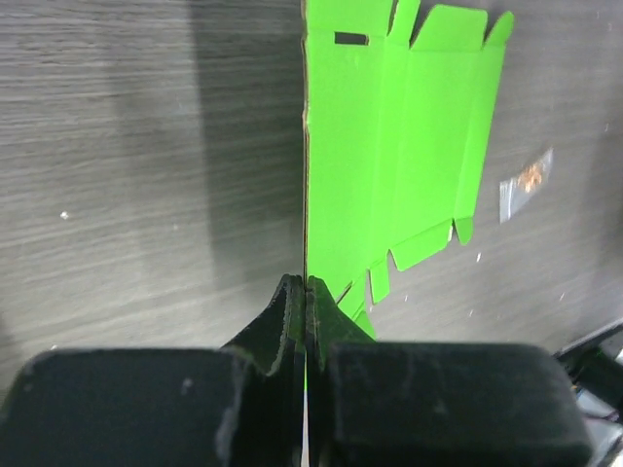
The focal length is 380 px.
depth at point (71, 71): 0.154 m.
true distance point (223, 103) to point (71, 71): 0.063 m.
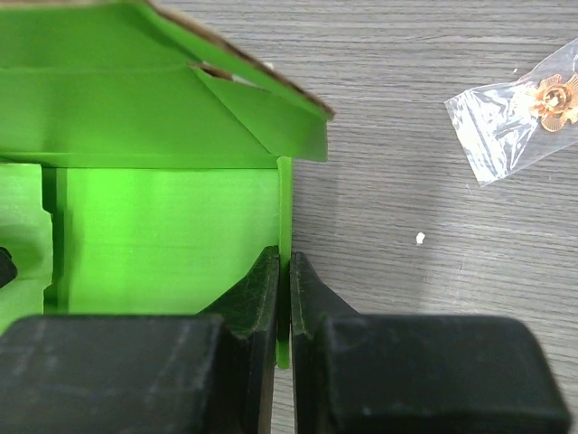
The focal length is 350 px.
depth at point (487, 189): 0.152 m.
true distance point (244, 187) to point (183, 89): 0.089 m.
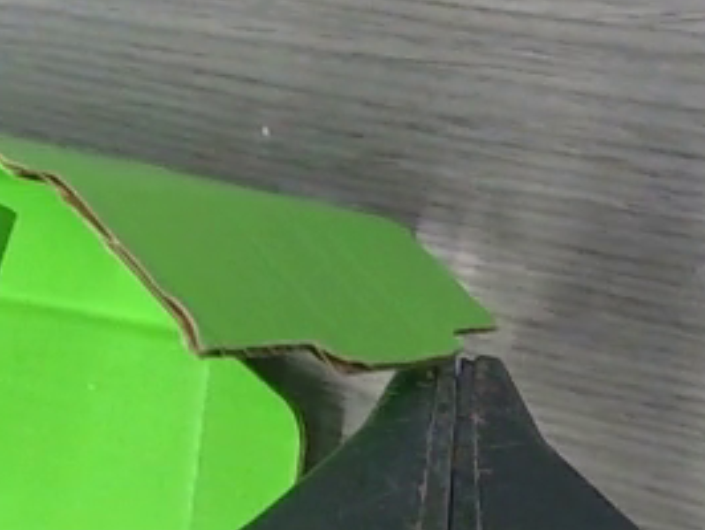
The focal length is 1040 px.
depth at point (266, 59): 0.179 m.
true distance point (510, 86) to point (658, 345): 0.047 m.
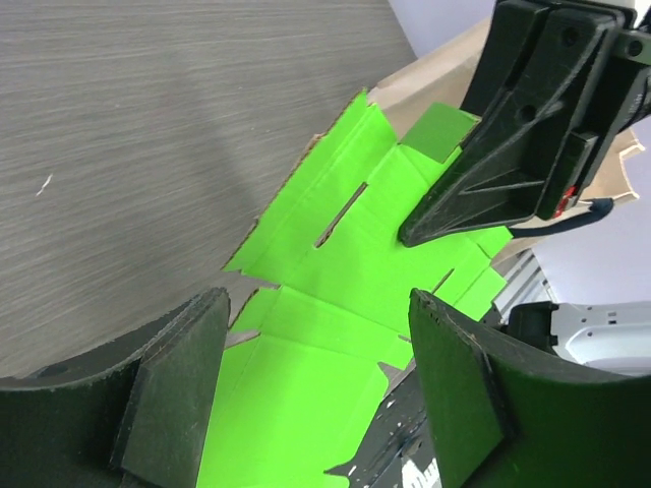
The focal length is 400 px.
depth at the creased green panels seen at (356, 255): 0.187 m.
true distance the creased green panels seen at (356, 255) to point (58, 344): 0.284 m.
